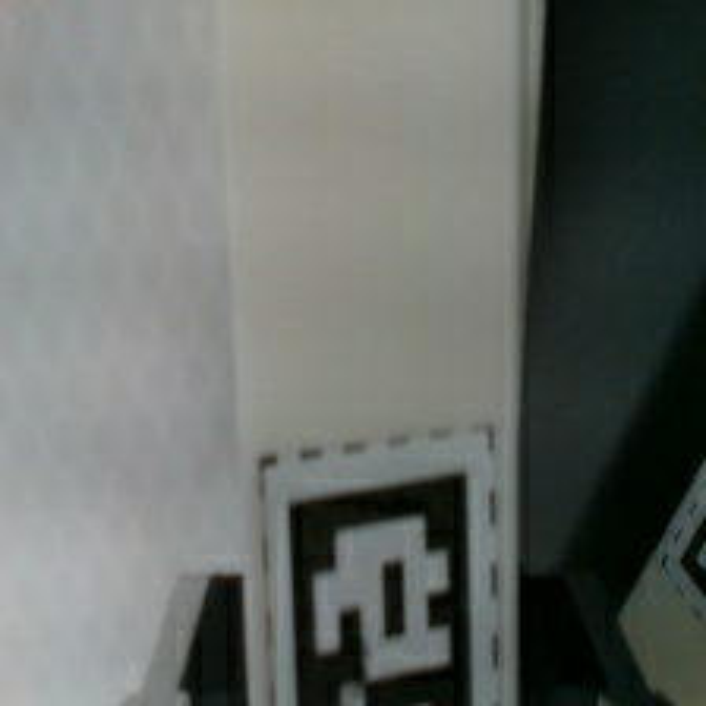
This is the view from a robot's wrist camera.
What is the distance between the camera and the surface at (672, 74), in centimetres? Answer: 9.7 cm
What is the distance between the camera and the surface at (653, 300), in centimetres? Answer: 10.6 cm
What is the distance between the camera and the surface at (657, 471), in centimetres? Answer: 11.5 cm
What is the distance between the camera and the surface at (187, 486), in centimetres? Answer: 9.8 cm
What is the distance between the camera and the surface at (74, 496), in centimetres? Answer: 9.5 cm
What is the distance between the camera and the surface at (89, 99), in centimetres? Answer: 8.3 cm
